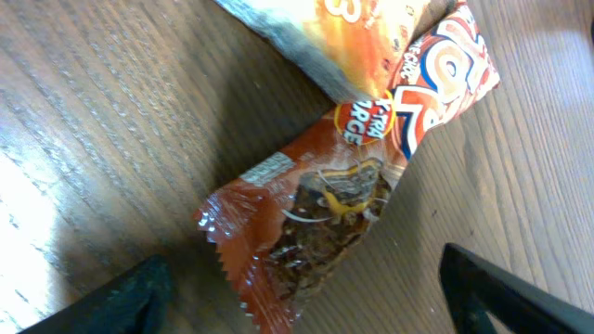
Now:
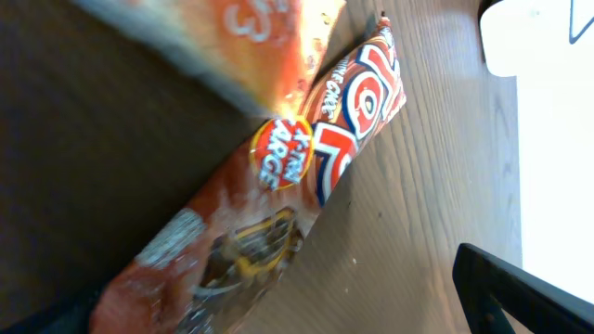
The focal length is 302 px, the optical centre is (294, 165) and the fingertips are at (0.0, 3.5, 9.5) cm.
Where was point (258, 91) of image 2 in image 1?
[346, 65]
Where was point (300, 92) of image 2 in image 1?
[385, 71]
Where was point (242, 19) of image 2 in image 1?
[339, 1]
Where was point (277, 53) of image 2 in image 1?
[365, 33]
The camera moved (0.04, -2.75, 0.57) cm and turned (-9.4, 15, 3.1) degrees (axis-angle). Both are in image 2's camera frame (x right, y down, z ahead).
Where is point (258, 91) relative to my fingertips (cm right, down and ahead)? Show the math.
Match in image 1: (346, 65)
Lens distortion: small
Corrected for the turn = (346, 65) rotated by (9.4, -15, -3.1) degrees = (260, 7)
Parallax in y = 7 − 91 = -84 px
Pixels from centre = 7 − 165 = -158 px
Depth = (focal length × move down − pixels from centre × move ahead) ÷ parallax = (302 × (-2.75) − (-158) × 0.57) ÷ (-84) = (-830.5 − (-90.06)) ÷ (-84) = -740.44 ÷ (-84) = 8.8 cm
Right of the camera = (x − centre x) × depth ÷ focal length = (258 − 294) × 8.8 ÷ 302 = -1.0 cm
Down from the camera = (y − centre y) × depth ÷ focal length = (91 − 165) × 8.8 ÷ 302 = -2.2 cm
From the fingertips = (right, down, depth) − fingertips = (-1.0, -2.2, 8.8) − (0.0, 3.5, 9.5) = (-1.0, -5.7, -0.7) cm
Between the fingers? no
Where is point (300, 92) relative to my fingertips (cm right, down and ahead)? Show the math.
Match in image 1: (385, 71)
Lens distortion: small
Corrected for the turn = (385, 71) rotated by (9.4, -15, -3.1) degrees = (300, 15)
Parallax in y = 15 − 92 = -77 px
Pixels from centre = 15 − 165 = -150 px
Depth = (focal length × move down − pixels from centre × move ahead) ÷ parallax = (302 × (-2.75) − (-150) × 0.57) ÷ (-77) = (-830.5 − (-85.5)) ÷ (-77) = -745 ÷ (-77) = 9.7 cm
Right of the camera = (x − centre x) × depth ÷ focal length = (300 − 294) × 9.7 ÷ 302 = 0.2 cm
Down from the camera = (y − centre y) × depth ÷ focal length = (92 − 165) × 9.7 ÷ 302 = -2.3 cm
From the fingertips = (right, down, depth) − fingertips = (0.2, -2.3, 9.7) − (0.0, 3.5, 9.5) = (0.2, -5.8, 0.2) cm
Between the fingers? no
